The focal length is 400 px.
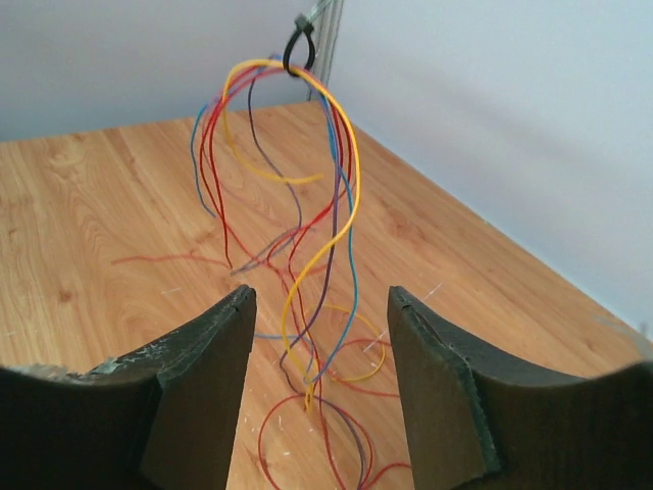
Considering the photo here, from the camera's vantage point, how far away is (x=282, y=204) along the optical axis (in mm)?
597

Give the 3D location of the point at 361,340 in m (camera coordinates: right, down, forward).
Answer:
(0.042, 0.108, 0.440)

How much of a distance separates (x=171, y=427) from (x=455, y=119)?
716 millimetres

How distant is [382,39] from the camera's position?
2.505 ft

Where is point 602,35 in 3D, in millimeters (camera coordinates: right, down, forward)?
(351, -260, 494)

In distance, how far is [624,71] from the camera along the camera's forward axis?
48.7 cm

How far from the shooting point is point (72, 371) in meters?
0.36

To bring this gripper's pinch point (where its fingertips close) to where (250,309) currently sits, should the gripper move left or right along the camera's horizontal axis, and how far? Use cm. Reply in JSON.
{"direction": "left", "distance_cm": 1.9}

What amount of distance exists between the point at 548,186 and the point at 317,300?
400mm

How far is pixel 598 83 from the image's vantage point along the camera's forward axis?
511mm

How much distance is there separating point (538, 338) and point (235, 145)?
21.85 inches

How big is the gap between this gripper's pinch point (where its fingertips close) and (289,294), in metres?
0.32

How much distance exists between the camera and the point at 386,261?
0.54 metres

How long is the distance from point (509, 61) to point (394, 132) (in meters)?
0.26

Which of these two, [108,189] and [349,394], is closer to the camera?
[349,394]

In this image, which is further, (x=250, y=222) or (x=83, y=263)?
(x=250, y=222)

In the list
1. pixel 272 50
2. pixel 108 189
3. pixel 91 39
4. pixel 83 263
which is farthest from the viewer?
pixel 272 50

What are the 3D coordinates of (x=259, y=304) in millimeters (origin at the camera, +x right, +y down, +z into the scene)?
(-73, 71, 451)

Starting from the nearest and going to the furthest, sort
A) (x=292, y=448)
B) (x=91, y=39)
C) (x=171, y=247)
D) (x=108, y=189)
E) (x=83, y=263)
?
(x=292, y=448) → (x=83, y=263) → (x=171, y=247) → (x=108, y=189) → (x=91, y=39)

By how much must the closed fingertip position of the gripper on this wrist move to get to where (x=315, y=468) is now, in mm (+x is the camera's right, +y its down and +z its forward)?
(0, 171, 184)

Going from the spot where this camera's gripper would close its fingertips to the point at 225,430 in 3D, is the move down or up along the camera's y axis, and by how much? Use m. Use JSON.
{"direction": "down", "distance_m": 0.030}

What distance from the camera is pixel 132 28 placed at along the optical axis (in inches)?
25.09

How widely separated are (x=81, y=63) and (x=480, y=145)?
2.171 ft

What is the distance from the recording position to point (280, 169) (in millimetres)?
667

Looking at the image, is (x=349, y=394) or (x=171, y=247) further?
(x=171, y=247)

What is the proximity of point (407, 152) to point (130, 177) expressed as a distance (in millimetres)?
507

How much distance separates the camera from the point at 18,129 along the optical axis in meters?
0.63
